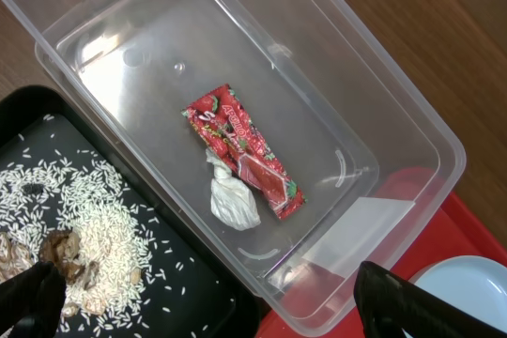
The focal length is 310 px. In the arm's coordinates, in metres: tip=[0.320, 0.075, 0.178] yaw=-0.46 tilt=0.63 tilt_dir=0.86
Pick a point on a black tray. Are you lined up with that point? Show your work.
Black tray: at (216, 305)
Going straight down, the gripper lands at: (172, 236)
Error right in the picture ≈ 0.042 m
Error up in the picture ≈ -0.062 m
Picture right, in the arm's axes = (cos(yaw), sin(yaw)) = (cos(-0.46), sin(-0.46)) = (0.896, -0.444)
Picture up, in the arm's axes = (-sin(yaw), cos(yaw)) = (0.444, 0.896)
Move = error right * picture right + error up * picture up = 0.042 * (0.896, -0.444) + (-0.062) * (0.444, 0.896) = (0.010, -0.074) m
Goal = tip + move = (0.320, 0.075) + (0.010, -0.074) = (0.330, 0.001) m
Length of the move = sqrt(0.010^2 + (-0.074)^2) = 0.075 m
Lined up (within 0.02 m)? 0.075 >= 0.02, so no
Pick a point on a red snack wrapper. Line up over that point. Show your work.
Red snack wrapper: at (216, 114)
Going straight down, the gripper lands at: (172, 236)
Error right in the picture ≈ 0.036 m
Error up in the picture ≈ 0.112 m
Picture right, in the arm's axes = (cos(yaw), sin(yaw)) = (cos(-0.46), sin(-0.46)) = (0.896, -0.444)
Picture up, in the arm's axes = (-sin(yaw), cos(yaw)) = (0.444, 0.896)
Move = error right * picture right + error up * picture up = 0.036 * (0.896, -0.444) + 0.112 * (0.444, 0.896) = (0.082, 0.084) m
Goal = tip + move = (0.320, 0.075) + (0.082, 0.084) = (0.402, 0.159) m
Length of the move = sqrt(0.082^2 + 0.084^2) = 0.117 m
Lined up before the move (within 0.02 m)? 0.117 >= 0.02, so no
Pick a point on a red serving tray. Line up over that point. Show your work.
Red serving tray: at (454, 236)
Going straight down, the gripper lands at: (172, 236)
Error right in the picture ≈ 0.306 m
Error up in the picture ≈ 0.000 m
Picture right, in the arm's axes = (cos(yaw), sin(yaw)) = (cos(-0.46), sin(-0.46)) = (0.896, -0.444)
Picture up, in the arm's axes = (-sin(yaw), cos(yaw)) = (0.444, 0.896)
Move = error right * picture right + error up * picture up = 0.306 * (0.896, -0.444) + 0.000 * (0.444, 0.896) = (0.274, -0.136) m
Goal = tip + move = (0.320, 0.075) + (0.274, -0.136) = (0.594, -0.061) m
Length of the move = sqrt(0.274^2 + (-0.136)^2) = 0.306 m
Lined up before the move (within 0.02 m)? 0.306 >= 0.02, so no
